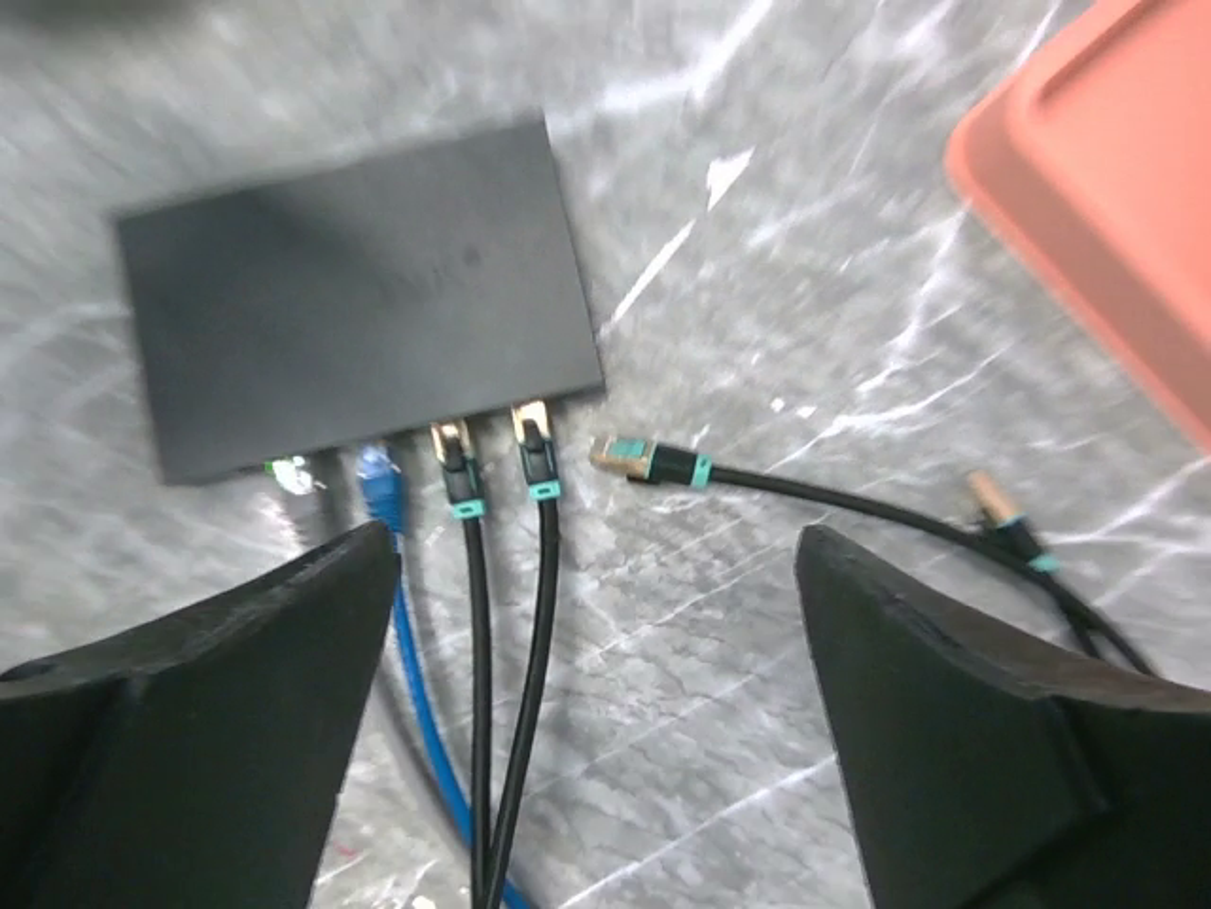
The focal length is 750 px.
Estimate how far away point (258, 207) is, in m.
0.26
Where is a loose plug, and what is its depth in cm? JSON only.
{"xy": [632, 457], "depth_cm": 26.7}
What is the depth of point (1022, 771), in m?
0.06
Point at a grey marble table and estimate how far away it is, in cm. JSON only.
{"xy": [797, 249], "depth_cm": 28.4}
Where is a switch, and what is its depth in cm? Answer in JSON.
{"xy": [360, 294], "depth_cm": 25.9}
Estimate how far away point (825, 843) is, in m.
0.27
